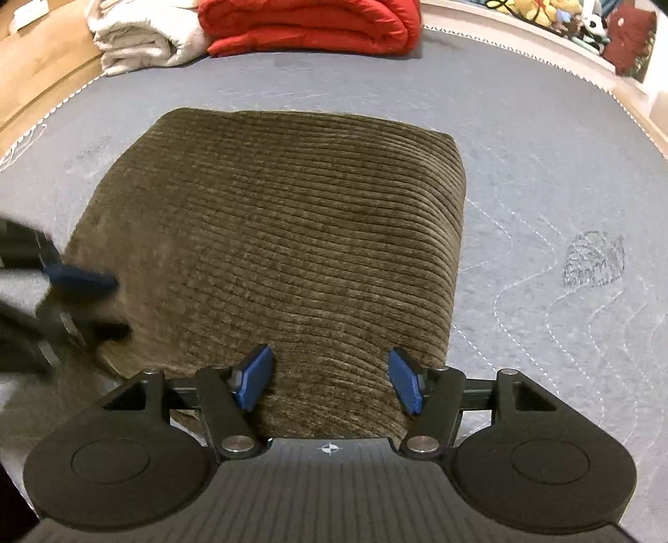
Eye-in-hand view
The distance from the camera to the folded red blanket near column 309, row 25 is 61.7 cm.
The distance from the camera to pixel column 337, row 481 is 4.8 cm.
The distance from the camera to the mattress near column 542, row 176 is 35.4 cm.
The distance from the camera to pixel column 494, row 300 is 25.1 cm.
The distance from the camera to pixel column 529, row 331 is 23.2 cm.
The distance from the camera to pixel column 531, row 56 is 82.4 cm.
